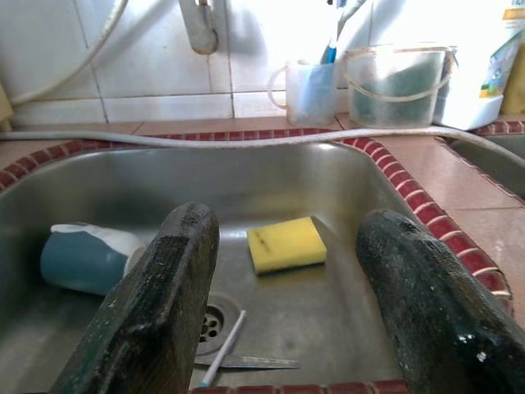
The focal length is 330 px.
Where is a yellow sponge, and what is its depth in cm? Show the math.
Position in the image: (287, 244)
Opposite edges: (251, 252), (320, 238)
Size in pixels = √((320 − 251)² + (252 − 238)²) = 70 px
Actual size ≈ 9.3 cm
Distance from the camera = focal length × actual size / size in pixels = 330 × 9.3 / 70 = 43.8 cm
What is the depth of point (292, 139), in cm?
40.9
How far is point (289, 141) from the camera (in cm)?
40.8
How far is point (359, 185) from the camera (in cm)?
38.9
